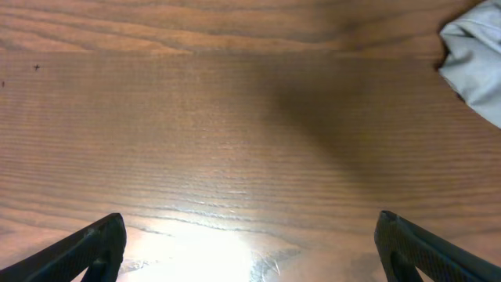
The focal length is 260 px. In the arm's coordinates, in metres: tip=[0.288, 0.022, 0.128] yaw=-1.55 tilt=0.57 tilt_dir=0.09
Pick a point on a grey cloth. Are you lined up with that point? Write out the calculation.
Grey cloth: at (470, 70)
Spot straight below the gripper: (255, 199)
Offset right in the image ≈ 0.183 m
Offset up in the image ≈ 0.111 m
Image right, in the arm's axes = (cos(yaw), sin(yaw)) = (cos(-1.55), sin(-1.55)) = (0.021, -1.000)
Image up, in the arm's axes = (-sin(yaw), cos(yaw)) = (1.000, 0.021)
Move = offset right × image right + offset up × image up = 0.183 × (0.021, -1.000) + 0.111 × (1.000, 0.021) = (0.115, -0.181) m
New position = tip + move = (0.288, 0.022) + (0.115, -0.181) = (0.403, -0.159) m
Distance to move = √(0.115² + (-0.181)²) = 0.214 m
Lined up (within 0.02 m)? 0.214 ≥ 0.02, so no
